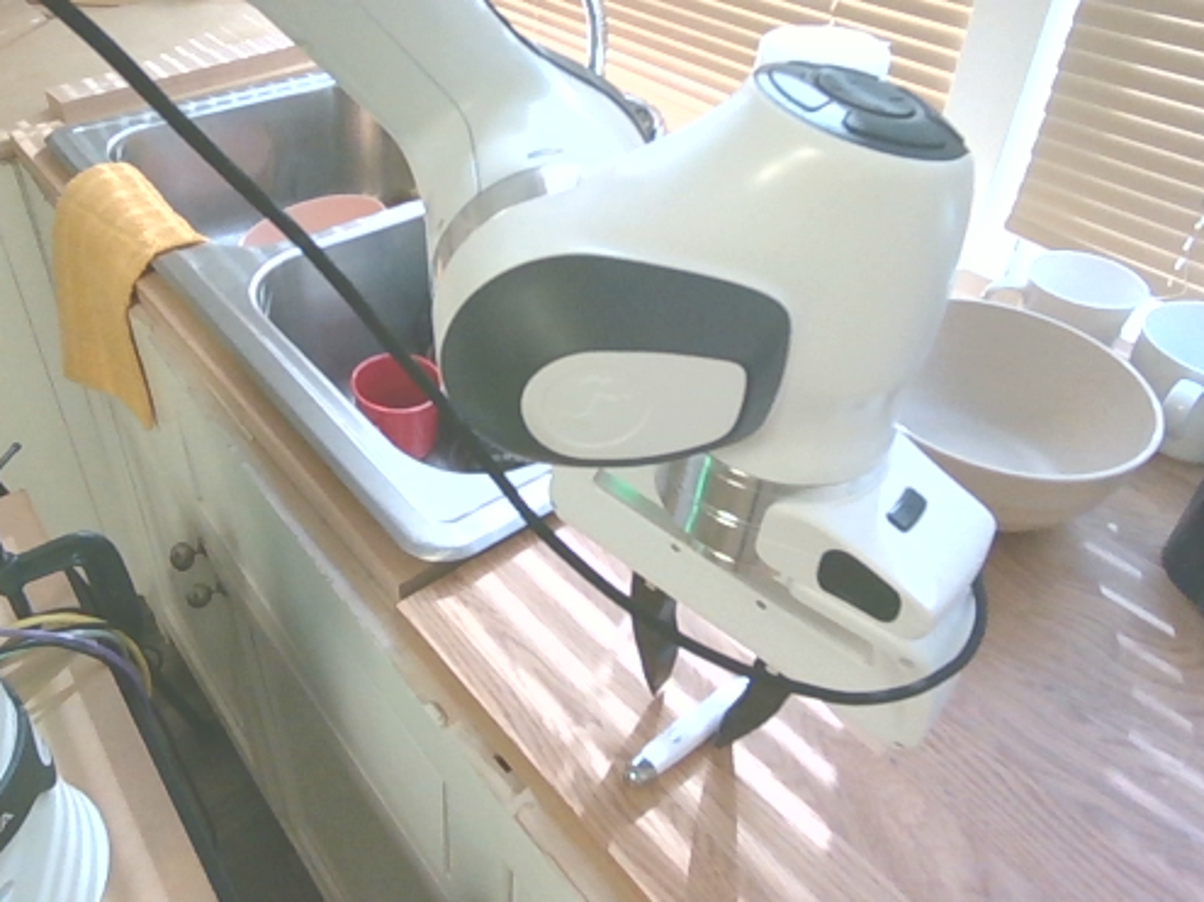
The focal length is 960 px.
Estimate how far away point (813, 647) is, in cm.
39.9
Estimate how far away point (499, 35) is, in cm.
36.5
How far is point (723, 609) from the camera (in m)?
0.429
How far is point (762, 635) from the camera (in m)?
0.418
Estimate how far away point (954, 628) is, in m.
0.359
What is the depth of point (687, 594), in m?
0.443
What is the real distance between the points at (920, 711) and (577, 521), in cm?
17.2
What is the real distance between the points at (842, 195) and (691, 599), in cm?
22.7
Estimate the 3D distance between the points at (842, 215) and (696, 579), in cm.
20.8
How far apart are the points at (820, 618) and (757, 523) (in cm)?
6.6
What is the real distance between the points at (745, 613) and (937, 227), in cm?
20.2
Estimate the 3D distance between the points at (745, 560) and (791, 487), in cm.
5.8
